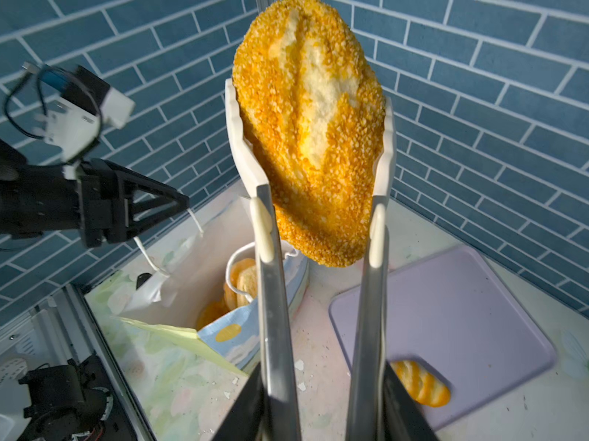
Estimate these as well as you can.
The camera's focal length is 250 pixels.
### Now find how far the spot at pixel (476, 62) is from the spot at pixel (426, 203). Measure in centimeters.
They're about 30.8 cm apart.

### From where this photo was taken, how far away is the spot at pixel (257, 33) (centimeters)?
Somewhere near 12.7 cm.

### i need the depth for the spot at pixel (267, 154)
Measure in centimeters.
12.9 cm or so.

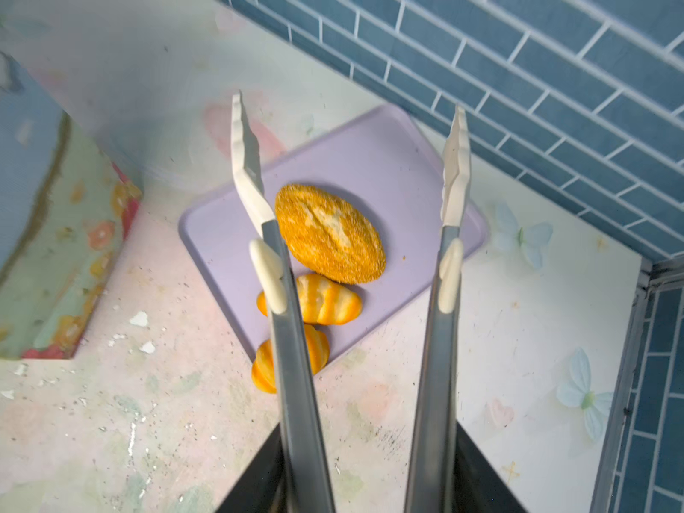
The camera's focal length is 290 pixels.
### Now find how far the spot at pixel (465, 25) is from the spot at pixel (89, 100). Measure in centimeters.
They're about 52.4 cm apart.

### From where this photo was taken, how far away is the spot at pixel (465, 25) (centimeters)?
Somewhere near 35.9 cm.

### i need the depth for the spot at pixel (576, 289)
Measure in centimeters.
43.4 cm or so.

